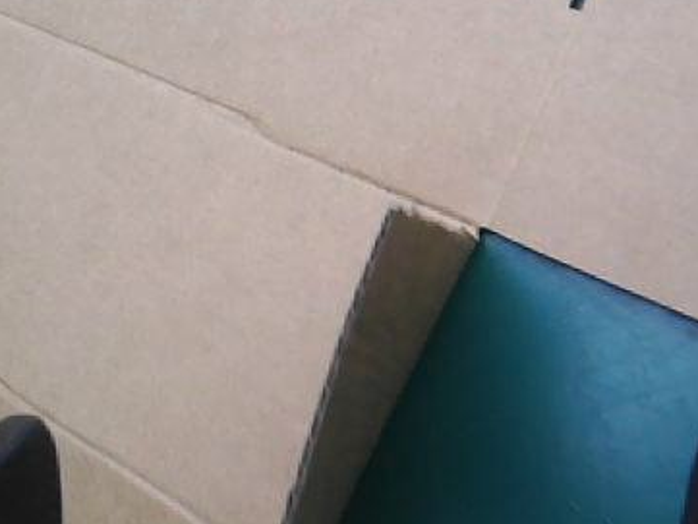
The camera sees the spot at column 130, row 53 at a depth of 12.1 inches.
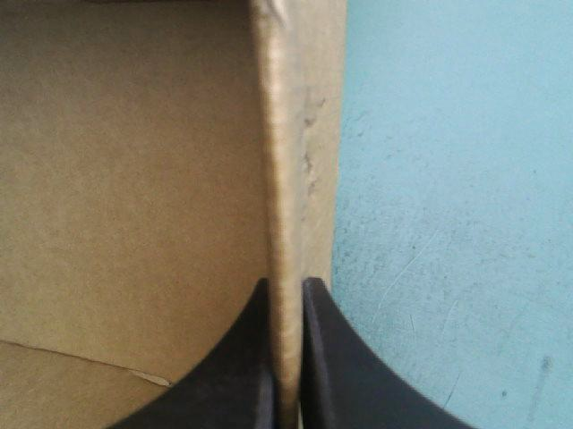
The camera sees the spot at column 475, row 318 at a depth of 13.1 inches.
